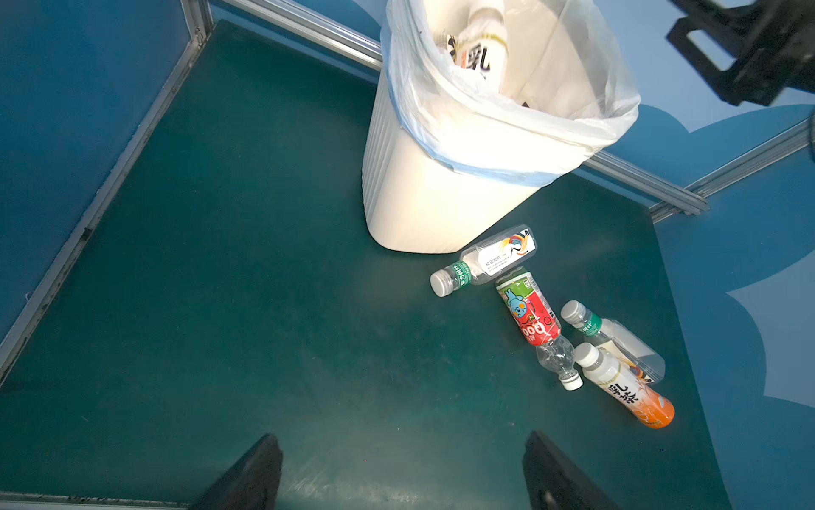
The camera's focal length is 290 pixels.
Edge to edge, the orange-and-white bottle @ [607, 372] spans 0.05 metres.
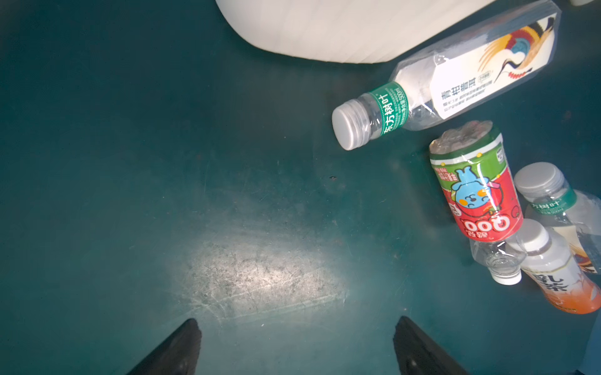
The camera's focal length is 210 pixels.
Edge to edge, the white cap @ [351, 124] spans 0.03 metres.
